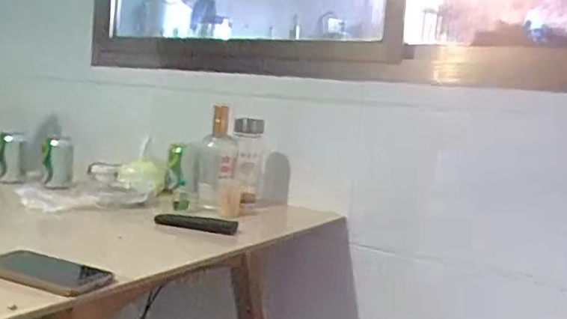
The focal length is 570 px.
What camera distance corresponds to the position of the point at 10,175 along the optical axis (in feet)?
4.086

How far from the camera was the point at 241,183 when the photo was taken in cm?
118.2

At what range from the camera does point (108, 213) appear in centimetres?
105.0

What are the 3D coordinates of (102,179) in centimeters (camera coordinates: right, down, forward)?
(-42.0, 4.6, 132.3)

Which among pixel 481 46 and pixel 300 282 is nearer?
pixel 481 46

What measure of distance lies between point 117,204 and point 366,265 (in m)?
0.528

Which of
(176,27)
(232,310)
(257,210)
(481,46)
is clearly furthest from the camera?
(176,27)

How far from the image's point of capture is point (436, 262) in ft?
3.971

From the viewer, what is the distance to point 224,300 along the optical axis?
1.305 metres

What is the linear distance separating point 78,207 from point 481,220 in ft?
2.608

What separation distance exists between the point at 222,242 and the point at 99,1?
834 mm

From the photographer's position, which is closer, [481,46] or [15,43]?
[481,46]

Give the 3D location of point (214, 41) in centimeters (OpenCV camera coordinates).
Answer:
(-17.3, -29.5, 143.2)

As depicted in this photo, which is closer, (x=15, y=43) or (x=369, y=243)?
(x=369, y=243)

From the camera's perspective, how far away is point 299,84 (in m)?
1.208

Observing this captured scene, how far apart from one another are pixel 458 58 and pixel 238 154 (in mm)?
471

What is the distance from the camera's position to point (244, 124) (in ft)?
3.788

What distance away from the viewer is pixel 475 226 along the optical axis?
1.184 metres

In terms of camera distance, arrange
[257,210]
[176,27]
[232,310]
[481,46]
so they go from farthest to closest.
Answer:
[176,27] > [232,310] > [257,210] > [481,46]

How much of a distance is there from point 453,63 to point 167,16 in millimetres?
832

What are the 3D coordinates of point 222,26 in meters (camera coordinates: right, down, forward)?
(-0.162, -0.352, 1.515)

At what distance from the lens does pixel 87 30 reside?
157.3 cm

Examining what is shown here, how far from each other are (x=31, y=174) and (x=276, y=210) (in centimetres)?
59.4
